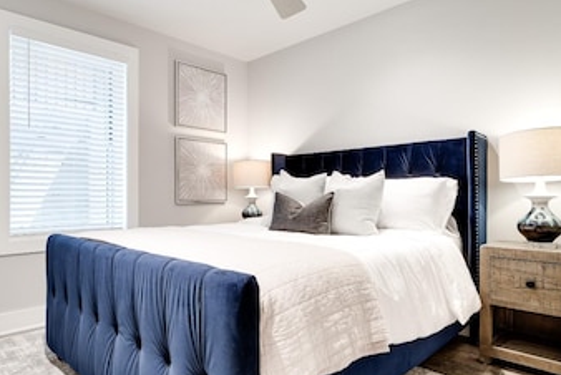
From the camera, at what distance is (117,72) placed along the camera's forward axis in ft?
11.1

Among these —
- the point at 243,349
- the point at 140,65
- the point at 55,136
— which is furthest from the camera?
the point at 140,65

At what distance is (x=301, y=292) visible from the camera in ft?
4.22

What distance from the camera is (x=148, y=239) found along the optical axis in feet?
6.06

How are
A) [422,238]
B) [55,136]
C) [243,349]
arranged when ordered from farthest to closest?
[55,136] → [422,238] → [243,349]

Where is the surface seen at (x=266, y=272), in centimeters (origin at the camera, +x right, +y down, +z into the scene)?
(-6, 29, 126)

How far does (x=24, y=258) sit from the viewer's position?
2726 mm

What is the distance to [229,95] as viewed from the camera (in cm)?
442

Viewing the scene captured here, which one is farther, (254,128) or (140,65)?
(254,128)

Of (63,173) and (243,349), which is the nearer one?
(243,349)

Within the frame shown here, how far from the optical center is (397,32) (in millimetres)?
3419

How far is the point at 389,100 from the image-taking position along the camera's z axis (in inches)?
137

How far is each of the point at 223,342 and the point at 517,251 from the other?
2002mm

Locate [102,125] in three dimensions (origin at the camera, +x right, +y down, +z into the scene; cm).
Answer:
(-166, -57, 327)

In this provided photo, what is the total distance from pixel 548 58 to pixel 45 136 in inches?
146

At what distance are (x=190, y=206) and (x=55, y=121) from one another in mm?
1551

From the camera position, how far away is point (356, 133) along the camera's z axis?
369 cm

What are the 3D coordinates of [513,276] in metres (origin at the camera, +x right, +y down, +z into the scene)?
(1.33, 0.52, 2.39)

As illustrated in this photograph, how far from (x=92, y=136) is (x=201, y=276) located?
8.56 feet

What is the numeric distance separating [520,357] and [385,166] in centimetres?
159

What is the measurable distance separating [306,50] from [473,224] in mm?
2399

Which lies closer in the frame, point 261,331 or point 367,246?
point 261,331

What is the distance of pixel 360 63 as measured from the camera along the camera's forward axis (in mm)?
3650
